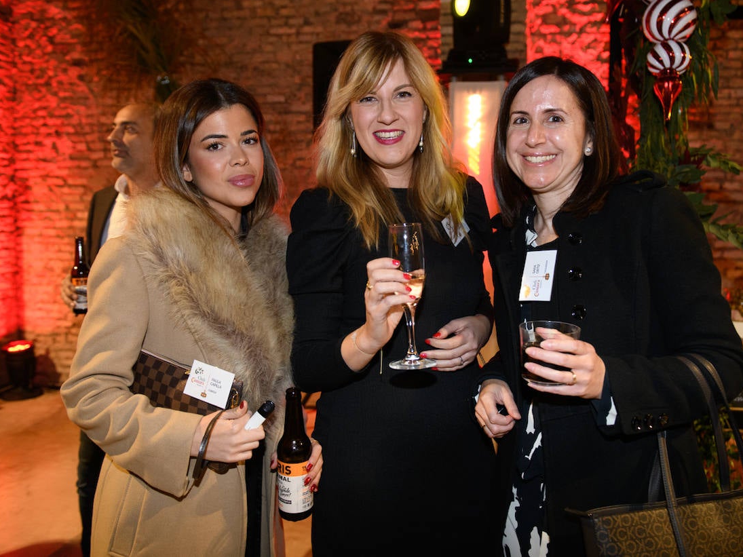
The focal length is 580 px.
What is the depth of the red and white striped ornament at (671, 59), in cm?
285.4
